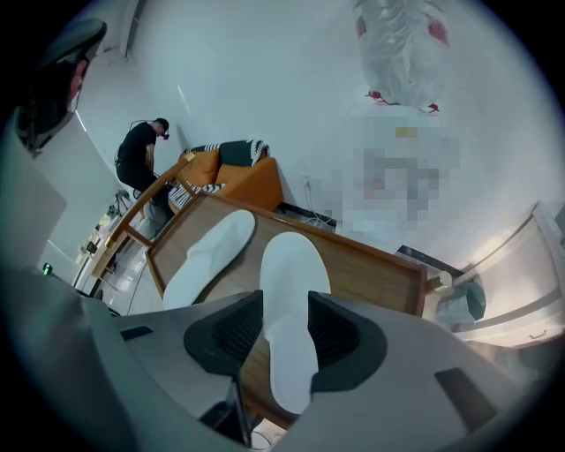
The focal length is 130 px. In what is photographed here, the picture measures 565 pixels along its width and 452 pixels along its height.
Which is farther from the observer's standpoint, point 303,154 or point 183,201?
point 183,201

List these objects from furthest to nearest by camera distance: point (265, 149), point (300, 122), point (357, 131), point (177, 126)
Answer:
point (177, 126) > point (265, 149) > point (300, 122) > point (357, 131)

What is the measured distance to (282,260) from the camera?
0.206 metres

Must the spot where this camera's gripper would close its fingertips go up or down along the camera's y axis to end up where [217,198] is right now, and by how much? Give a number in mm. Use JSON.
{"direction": "up", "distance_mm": 142}

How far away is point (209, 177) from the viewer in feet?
3.413

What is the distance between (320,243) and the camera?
23.2 cm

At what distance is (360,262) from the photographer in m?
0.197

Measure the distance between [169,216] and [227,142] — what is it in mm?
1056

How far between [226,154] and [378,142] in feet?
3.578

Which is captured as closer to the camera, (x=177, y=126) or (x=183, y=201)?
(x=183, y=201)

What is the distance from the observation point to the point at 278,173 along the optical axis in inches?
37.32

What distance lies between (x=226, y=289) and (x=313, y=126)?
0.752 meters

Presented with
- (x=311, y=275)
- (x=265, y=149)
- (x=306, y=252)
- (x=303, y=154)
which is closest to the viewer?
(x=311, y=275)

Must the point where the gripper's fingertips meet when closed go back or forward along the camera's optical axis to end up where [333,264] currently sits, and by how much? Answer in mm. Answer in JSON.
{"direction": "forward", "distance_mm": 100}

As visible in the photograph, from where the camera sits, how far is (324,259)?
214mm

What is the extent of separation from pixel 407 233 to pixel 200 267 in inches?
25.40

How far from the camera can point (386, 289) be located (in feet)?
0.531

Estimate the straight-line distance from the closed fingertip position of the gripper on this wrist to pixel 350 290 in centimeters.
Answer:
13.4

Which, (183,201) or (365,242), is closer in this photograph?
(365,242)

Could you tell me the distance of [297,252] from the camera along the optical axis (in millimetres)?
211

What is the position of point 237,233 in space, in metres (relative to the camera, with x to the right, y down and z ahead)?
(-0.100, 0.014, 0.275)

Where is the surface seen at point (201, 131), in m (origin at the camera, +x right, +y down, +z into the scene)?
(-0.830, -0.951, 1.033)

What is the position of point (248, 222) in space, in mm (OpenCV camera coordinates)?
(-81, -11, 288)

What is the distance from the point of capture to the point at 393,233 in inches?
17.41

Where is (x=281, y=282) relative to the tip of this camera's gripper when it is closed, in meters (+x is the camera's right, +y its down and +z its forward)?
(0.002, 0.029, 0.079)

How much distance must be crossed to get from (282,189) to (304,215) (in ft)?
0.933

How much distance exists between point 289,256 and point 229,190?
61.6cm
